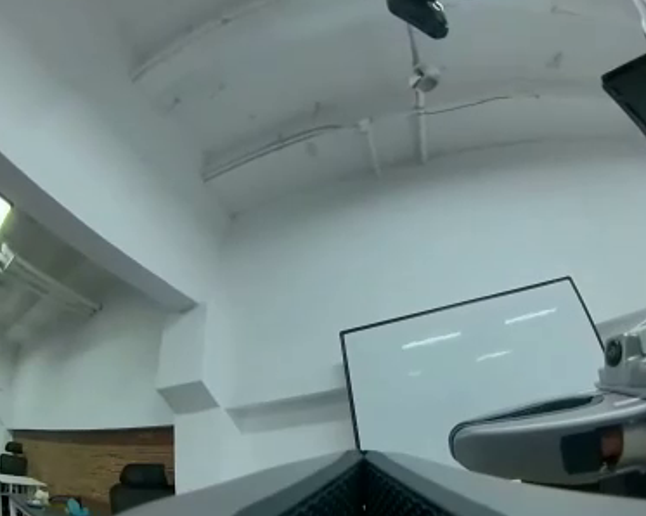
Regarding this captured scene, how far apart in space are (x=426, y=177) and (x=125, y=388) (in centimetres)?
296.3

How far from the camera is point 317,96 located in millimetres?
1816

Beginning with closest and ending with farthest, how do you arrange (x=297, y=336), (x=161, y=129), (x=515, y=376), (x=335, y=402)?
(x=515, y=376), (x=335, y=402), (x=297, y=336), (x=161, y=129)

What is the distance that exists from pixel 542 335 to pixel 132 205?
86.68 inches

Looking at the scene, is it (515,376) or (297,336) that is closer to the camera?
(515,376)

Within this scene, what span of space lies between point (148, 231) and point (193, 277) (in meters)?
0.42

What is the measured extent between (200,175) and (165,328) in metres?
1.20

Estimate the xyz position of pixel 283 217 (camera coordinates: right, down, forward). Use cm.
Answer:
(-31.7, -32.8, 215.5)

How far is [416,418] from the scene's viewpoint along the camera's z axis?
89.2 centimetres

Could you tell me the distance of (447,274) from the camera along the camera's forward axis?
4.610 ft

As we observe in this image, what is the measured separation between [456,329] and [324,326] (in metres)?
0.72

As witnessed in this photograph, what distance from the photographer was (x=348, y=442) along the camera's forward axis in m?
1.16

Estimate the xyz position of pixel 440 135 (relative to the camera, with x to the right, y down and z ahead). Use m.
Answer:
(0.870, -0.986, 1.912)

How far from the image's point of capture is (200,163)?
211.6 centimetres

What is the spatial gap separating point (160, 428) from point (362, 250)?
2019mm

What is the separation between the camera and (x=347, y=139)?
196.3 centimetres

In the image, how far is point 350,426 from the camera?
1209 millimetres

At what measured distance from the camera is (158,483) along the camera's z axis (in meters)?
1.21

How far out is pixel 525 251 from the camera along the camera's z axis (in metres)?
1.33

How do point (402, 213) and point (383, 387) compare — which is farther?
point (402, 213)

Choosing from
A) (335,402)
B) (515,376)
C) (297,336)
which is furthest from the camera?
(297,336)

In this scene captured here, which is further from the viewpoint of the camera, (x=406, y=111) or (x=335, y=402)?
(x=406, y=111)

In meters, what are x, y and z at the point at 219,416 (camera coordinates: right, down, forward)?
(-0.638, 0.885, 1.311)
